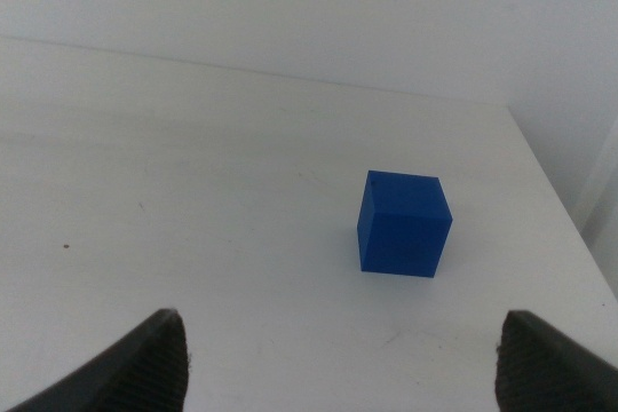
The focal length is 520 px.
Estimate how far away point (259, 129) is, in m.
0.51
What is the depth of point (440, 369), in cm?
30.1
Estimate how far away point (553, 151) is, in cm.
66.8
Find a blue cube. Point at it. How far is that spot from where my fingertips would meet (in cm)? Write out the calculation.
Where the fingertips would meet: pixel (347, 342), depth ~ 11.9 cm
Blue cube: pixel (404, 222), depth ~ 33.1 cm
Forward = object depth - fingertip depth = 33.1 - 11.9 = 21.2 cm
Right of the fingertips ~ 4.8 cm
Down from the fingertips ~ -2.0 cm
Distance = sqrt(forward**2 + right**2 + down**2) = sqrt(21.2**2 + 4.8**2 + (-2.0)**2) = 21.8 cm
